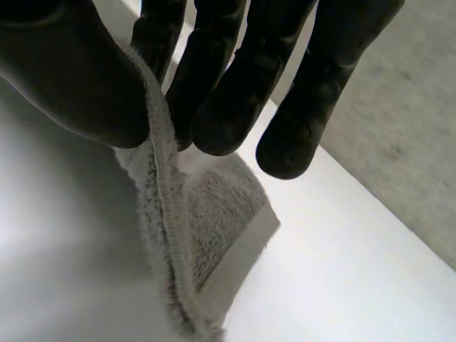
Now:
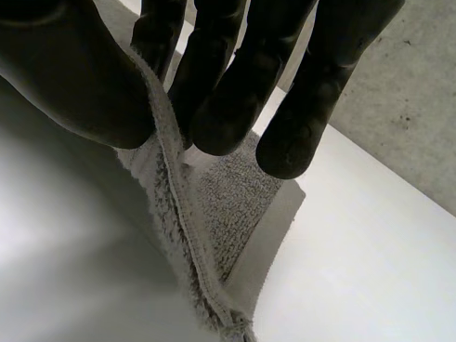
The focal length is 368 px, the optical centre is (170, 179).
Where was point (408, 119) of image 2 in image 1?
[398, 151]
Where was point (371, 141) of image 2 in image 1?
[360, 168]
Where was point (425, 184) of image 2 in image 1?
[408, 216]
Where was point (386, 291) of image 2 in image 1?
[354, 321]
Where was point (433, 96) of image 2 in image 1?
[424, 130]
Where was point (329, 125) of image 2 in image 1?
[321, 148]
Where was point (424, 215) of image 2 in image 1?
[403, 246]
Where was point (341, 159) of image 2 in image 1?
[328, 183]
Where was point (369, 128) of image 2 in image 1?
[359, 155]
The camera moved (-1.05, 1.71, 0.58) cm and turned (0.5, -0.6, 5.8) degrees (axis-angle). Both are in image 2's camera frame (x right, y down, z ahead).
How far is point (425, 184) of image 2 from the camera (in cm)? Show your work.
Match in image 1: (408, 216)
Lens distortion: small
With the camera's turn undone = (408, 216) rotated by (-0.5, 0.6, -5.8) degrees = (416, 195)
Parallax in y = 195 - 184 = 11 px
Pixels from centre = 195 - 179 = 16 px
Depth = (focal length × move down - pixels from centre × move ahead) / parallax = (368 × 1.71 - 16 × 0.58) / 11 = (629.28 - 9.28) / 11 = 620 / 11 = 56.4 cm
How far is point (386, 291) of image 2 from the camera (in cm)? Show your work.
Match in image 1: (354, 321)
Lens distortion: small
With the camera's turn undone = (354, 321) rotated by (-0.5, 0.6, -5.8) degrees = (373, 306)
Parallax in y = 306 - 291 = 15 px
Pixels from centre = 306 - 179 = 127 px
Depth = (focal length × move down - pixels from centre × move ahead) / parallax = (368 × 1.71 - 127 × 0.58) / 15 = (629.28 - 73.66) / 15 = 555.62 / 15 = 37.0 cm
